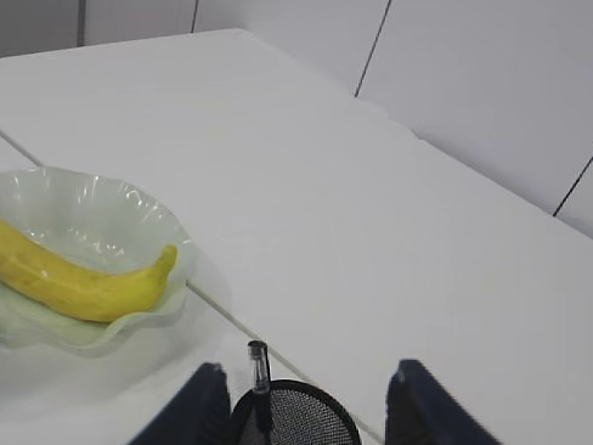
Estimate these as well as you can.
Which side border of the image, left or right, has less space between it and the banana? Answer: Left.
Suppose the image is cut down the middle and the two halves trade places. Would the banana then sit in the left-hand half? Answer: No.
